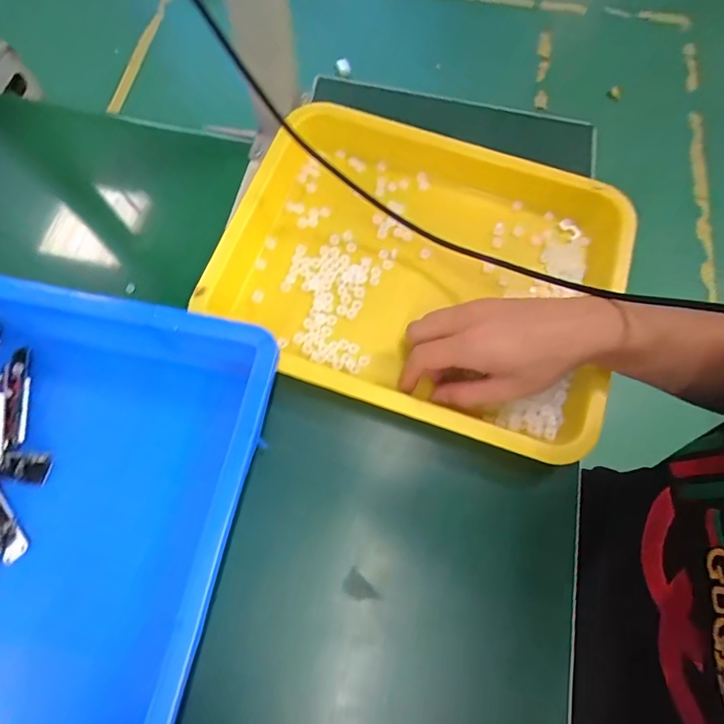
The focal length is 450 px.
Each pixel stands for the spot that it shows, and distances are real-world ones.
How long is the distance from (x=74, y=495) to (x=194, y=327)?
0.553 ft

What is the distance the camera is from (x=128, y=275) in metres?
0.63

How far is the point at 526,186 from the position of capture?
414 millimetres

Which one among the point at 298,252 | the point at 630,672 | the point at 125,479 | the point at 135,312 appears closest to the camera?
the point at 135,312

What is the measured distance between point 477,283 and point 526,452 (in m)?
0.16

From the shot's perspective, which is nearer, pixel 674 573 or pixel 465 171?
pixel 674 573

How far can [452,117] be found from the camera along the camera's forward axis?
1.655ft

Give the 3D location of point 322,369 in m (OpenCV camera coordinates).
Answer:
(-0.031, 0.006, 0.352)

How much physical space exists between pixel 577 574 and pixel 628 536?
6.9 cm

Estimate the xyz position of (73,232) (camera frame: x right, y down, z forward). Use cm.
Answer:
(-36.9, -16.5, 57.2)

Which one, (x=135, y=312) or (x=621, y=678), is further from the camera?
(x=621, y=678)

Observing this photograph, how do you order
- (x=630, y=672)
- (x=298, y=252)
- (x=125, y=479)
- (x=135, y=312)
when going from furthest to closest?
1. (x=630, y=672)
2. (x=298, y=252)
3. (x=125, y=479)
4. (x=135, y=312)

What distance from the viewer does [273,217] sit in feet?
1.32

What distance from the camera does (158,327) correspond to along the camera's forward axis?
30.5 cm

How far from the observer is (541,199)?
1.370ft

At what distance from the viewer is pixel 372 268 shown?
0.40 metres

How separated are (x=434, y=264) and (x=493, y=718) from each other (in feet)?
1.49

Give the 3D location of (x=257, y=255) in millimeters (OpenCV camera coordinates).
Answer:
(-92, -94, 395)

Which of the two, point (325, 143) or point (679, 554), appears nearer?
point (679, 554)

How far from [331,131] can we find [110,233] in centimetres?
35.7

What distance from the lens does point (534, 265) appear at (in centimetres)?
41.5

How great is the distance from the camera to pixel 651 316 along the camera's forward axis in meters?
0.31

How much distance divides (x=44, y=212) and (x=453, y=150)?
1.608ft
